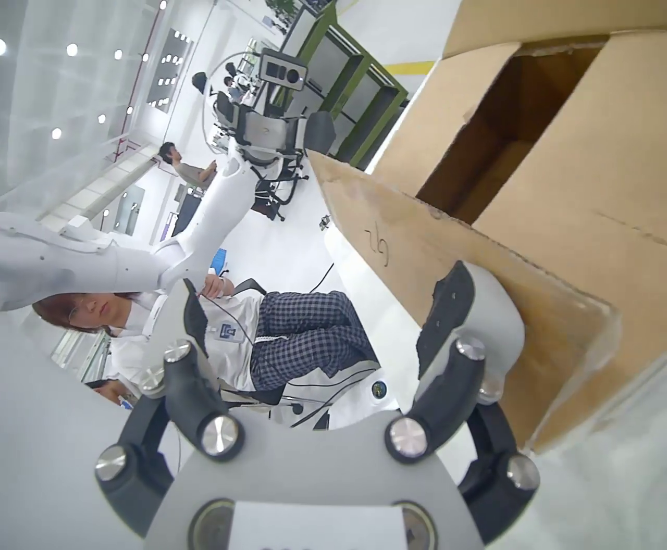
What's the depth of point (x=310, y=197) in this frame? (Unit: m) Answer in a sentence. Seen from the camera, point (x=310, y=197) lies at a depth of 2.53 metres.
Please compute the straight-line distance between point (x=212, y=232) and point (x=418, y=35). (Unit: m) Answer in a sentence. In the real scene, point (x=212, y=232) and point (x=418, y=35) are separated by 2.49 metres, point to point.
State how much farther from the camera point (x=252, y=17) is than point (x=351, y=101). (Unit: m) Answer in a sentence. Subtracting the depth of point (x=351, y=101) from that of point (x=252, y=17) gives 2.89 metres.
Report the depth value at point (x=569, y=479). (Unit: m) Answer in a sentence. Relative to the camera, point (x=569, y=479) sits at a depth of 0.20 metres.
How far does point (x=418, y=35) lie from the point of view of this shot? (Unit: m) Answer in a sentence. In this image, the depth of point (x=418, y=35) is roughly 1.87 metres.
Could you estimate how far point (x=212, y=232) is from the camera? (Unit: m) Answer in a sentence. From the viewpoint of this photo, point (x=212, y=232) is 0.51 metres away.
